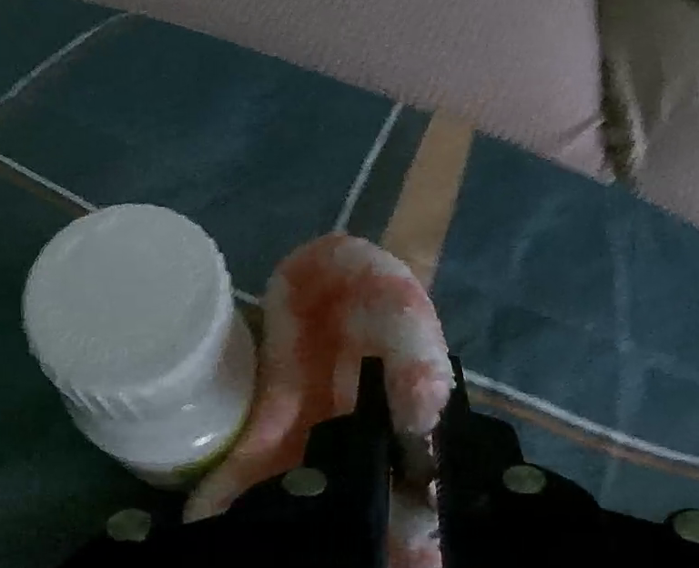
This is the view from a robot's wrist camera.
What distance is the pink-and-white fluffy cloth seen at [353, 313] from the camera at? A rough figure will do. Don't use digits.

fourteen centimetres

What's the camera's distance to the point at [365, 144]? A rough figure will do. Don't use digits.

twenty-eight centimetres

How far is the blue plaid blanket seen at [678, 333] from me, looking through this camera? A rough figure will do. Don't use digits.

twenty-four centimetres

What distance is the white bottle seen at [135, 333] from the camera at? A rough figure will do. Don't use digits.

eleven centimetres

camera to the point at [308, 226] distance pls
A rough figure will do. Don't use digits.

twenty-five centimetres

